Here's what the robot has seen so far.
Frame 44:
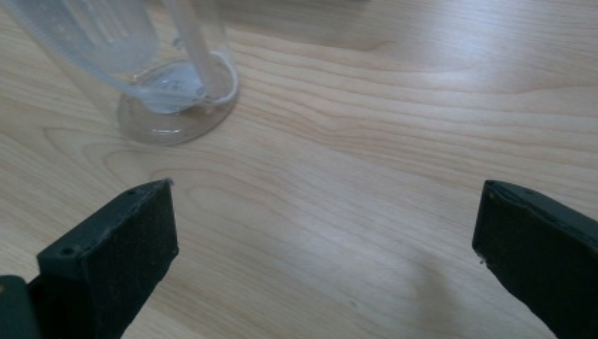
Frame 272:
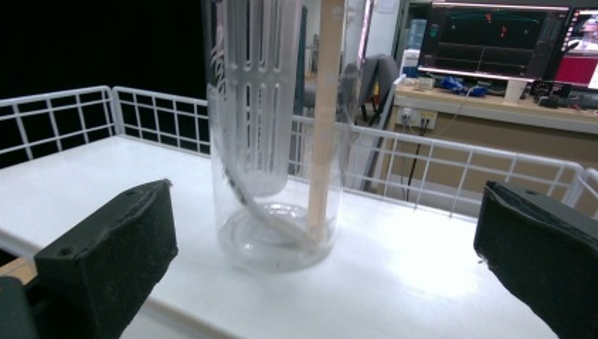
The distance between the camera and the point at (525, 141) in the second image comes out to 1275 mm.
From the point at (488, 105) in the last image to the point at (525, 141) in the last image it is 212 mm.
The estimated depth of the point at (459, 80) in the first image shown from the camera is 161 mm.
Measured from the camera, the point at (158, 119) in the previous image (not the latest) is 162 mm away.
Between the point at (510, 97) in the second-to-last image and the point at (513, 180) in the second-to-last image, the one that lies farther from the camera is the point at (510, 97) in the second-to-last image.
